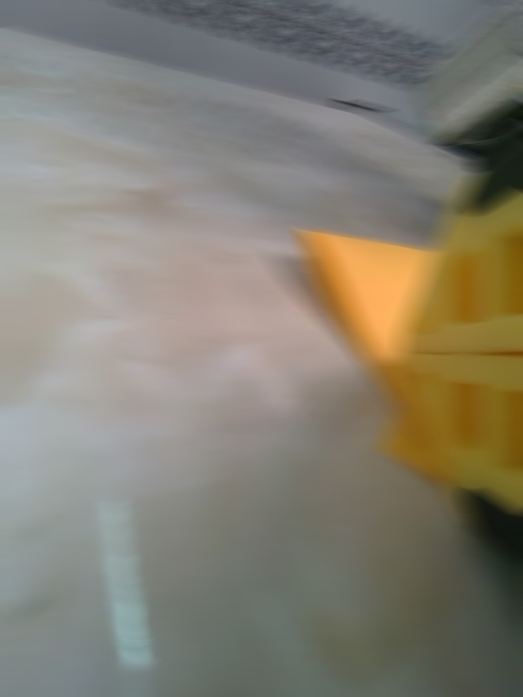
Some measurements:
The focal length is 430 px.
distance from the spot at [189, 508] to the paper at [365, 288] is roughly 8.0 centimetres
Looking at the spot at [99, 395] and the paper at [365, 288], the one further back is the paper at [365, 288].
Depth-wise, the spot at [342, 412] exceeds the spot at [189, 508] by 2.3 centimetres.
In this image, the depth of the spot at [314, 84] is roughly 61.1 centimetres.
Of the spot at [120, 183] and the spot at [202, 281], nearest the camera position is the spot at [202, 281].
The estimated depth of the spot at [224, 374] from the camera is 8.0 centimetres.
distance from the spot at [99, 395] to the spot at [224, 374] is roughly 2.2 centimetres
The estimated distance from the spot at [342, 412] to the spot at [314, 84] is 66.8 centimetres.
